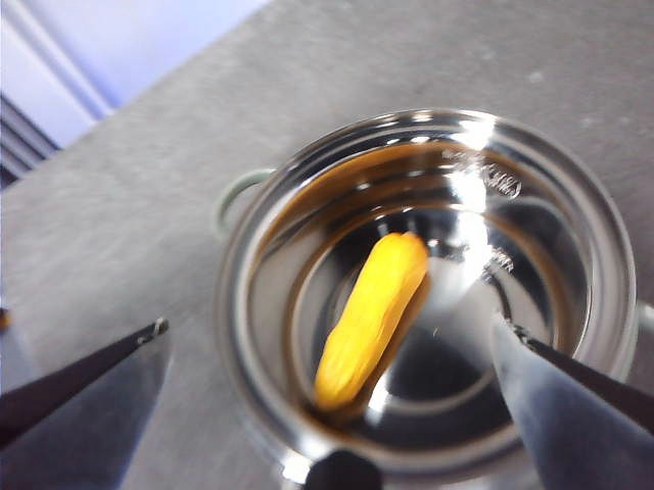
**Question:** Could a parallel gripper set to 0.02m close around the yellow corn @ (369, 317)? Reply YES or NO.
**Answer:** NO

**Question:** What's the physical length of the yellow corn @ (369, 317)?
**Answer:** about 13.4cm

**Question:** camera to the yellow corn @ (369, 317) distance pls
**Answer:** about 30.6cm

